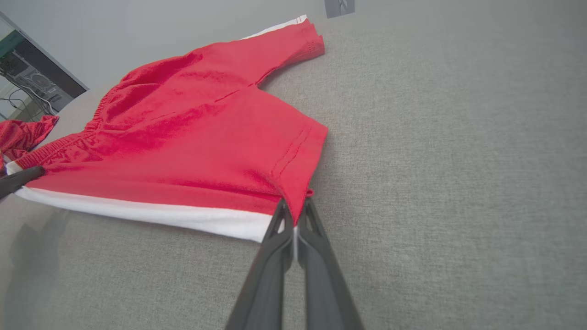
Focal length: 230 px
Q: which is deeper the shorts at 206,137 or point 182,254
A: The shorts at 206,137 is further.
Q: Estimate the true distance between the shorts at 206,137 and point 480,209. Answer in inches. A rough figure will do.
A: Straight line: 8 in.
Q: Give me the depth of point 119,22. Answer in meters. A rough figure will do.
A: Its depth is about 0.62 m.
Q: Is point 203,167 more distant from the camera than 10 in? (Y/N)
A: N
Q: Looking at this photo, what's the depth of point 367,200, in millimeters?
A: Maybe 148 mm.
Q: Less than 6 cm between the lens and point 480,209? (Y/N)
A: N
